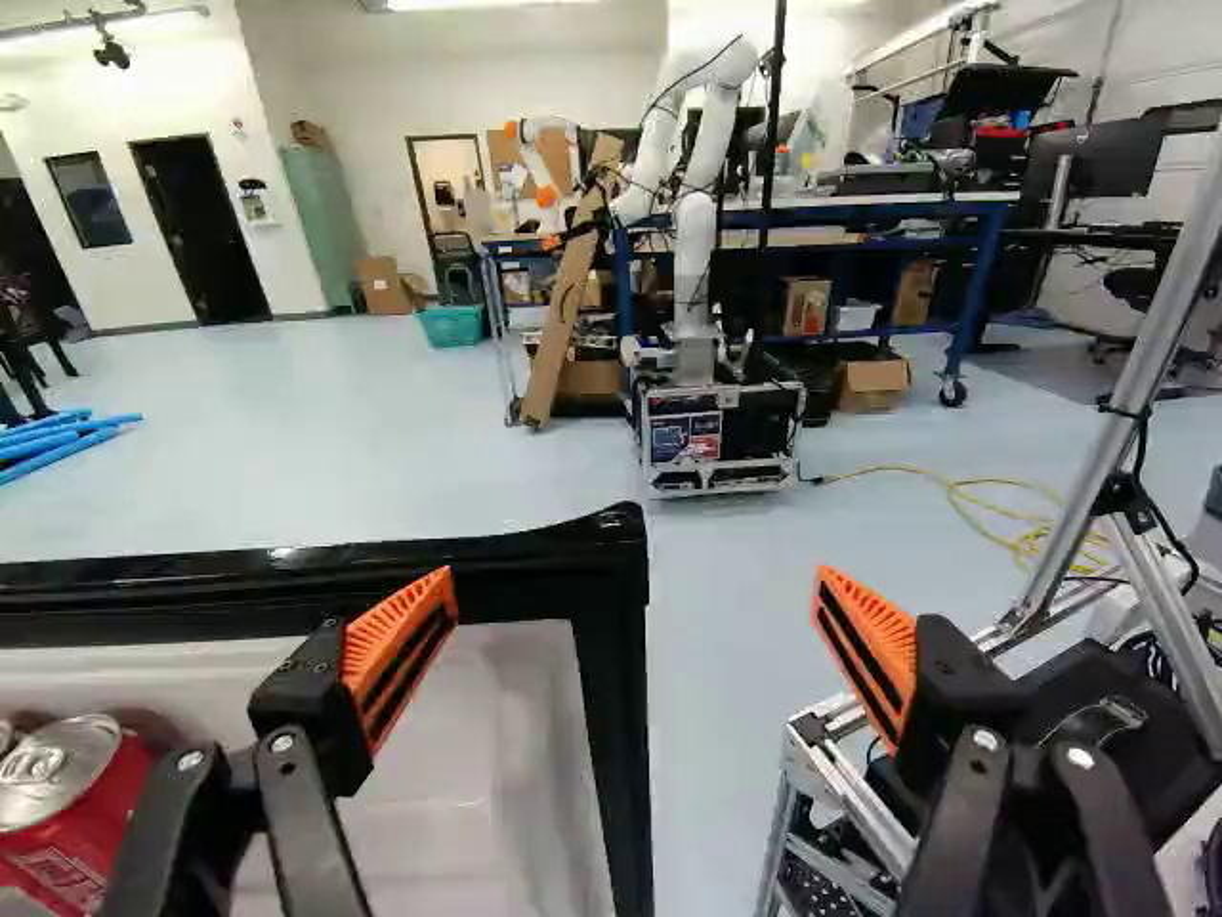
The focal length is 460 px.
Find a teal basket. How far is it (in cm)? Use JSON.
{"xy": [451, 325], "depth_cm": 397.0}
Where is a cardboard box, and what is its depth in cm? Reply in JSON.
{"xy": [919, 277], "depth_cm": 222.6}
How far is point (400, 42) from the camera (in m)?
4.789
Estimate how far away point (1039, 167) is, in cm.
266.2
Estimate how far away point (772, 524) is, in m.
1.588
